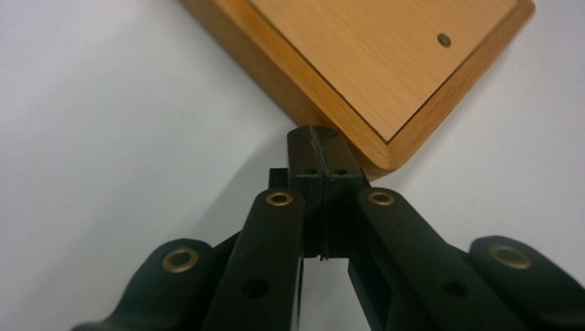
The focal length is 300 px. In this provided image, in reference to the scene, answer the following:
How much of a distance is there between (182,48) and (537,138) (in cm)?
17.6

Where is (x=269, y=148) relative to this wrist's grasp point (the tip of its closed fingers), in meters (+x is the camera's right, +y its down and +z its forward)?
(-0.013, -0.002, 0.006)

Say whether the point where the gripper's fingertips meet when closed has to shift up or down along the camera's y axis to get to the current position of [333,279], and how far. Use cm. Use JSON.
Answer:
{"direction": "down", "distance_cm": 4.5}

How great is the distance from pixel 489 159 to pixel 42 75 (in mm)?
186

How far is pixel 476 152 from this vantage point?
0.141 m

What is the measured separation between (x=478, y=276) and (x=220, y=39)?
0.388 feet

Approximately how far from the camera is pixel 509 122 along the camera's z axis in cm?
15.2

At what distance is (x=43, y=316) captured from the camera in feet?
0.270

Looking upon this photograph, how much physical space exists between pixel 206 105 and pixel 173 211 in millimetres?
42

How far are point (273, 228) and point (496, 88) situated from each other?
0.153m

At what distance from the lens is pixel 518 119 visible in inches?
6.07

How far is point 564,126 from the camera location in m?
0.160

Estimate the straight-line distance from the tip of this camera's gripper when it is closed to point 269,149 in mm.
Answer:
14

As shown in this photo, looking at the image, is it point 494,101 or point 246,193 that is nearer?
point 246,193

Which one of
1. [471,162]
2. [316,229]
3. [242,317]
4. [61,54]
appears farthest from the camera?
[471,162]

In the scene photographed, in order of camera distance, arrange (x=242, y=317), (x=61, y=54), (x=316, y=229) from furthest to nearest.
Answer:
1. (x=61, y=54)
2. (x=316, y=229)
3. (x=242, y=317)

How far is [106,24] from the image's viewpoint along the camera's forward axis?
4.41 inches

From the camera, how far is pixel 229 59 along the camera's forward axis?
0.124 meters

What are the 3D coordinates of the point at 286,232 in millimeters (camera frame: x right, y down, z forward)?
(-1, 15, 66)

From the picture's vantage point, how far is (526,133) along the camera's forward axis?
0.153 m

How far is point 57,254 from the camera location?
0.087m

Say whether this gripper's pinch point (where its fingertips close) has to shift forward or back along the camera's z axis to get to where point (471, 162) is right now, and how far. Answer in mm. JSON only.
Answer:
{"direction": "forward", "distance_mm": 31}

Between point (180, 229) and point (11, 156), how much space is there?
56mm

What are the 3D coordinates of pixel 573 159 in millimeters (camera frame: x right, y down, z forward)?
(145, -3, 154)

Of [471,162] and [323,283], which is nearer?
[323,283]

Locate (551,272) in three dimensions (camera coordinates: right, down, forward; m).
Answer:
(0.048, 0.020, 0.056)
